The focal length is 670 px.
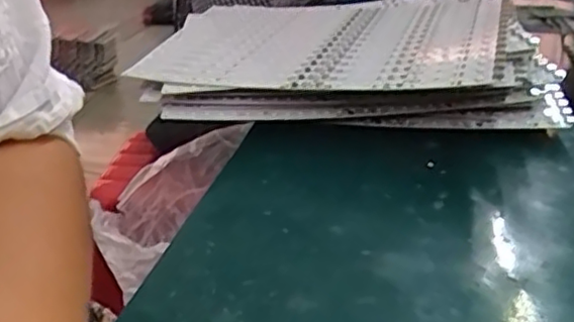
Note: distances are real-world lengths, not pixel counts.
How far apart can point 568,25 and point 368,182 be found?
0.374m

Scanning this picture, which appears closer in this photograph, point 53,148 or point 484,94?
point 53,148

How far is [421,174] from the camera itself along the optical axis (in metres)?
0.450

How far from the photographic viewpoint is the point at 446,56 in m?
0.498

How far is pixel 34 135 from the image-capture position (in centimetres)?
27.8

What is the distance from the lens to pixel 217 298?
0.322 m

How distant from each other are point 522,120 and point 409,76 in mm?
100

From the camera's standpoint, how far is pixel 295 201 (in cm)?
41.6

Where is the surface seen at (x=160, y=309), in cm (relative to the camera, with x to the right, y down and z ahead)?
(-5.9, 6.9, 31.2)

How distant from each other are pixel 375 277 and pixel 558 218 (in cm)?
13.0

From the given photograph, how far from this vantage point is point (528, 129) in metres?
0.498

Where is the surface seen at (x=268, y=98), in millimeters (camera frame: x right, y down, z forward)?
(-14, -48, 512)

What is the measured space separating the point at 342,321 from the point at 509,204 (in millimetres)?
152

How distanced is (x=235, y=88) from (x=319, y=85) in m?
0.070

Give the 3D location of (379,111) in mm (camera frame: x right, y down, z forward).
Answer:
(70, -37, 500)

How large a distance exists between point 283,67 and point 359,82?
0.079m

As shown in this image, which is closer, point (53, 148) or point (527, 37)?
point (53, 148)

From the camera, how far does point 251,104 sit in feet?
1.688

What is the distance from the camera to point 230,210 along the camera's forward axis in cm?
39.9

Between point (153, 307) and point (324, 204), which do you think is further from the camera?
point (324, 204)

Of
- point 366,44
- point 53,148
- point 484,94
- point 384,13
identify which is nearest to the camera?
point 53,148

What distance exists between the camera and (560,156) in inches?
18.72

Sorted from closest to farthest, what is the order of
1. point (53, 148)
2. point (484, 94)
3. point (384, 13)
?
point (53, 148)
point (484, 94)
point (384, 13)
